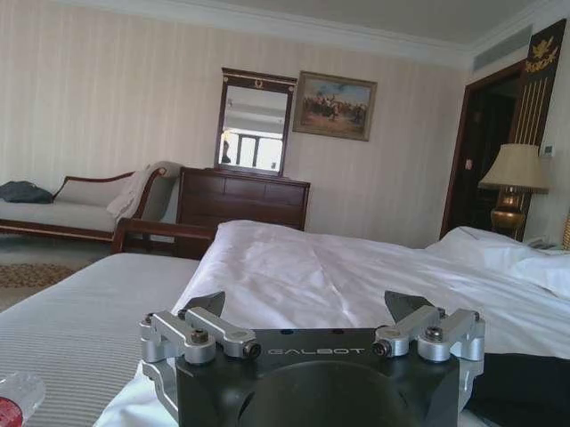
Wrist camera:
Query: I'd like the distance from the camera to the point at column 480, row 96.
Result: About 3.56 m.
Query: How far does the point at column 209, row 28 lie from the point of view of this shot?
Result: About 3.44 m.
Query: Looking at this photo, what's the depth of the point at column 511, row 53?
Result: About 3.03 m.
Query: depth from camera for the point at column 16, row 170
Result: About 3.42 m.
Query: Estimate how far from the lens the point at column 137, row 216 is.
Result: About 2.85 m.
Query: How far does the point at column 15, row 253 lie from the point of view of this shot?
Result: About 2.86 m.
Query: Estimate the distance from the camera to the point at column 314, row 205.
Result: About 3.71 m.
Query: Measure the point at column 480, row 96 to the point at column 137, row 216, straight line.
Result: About 3.49 m.
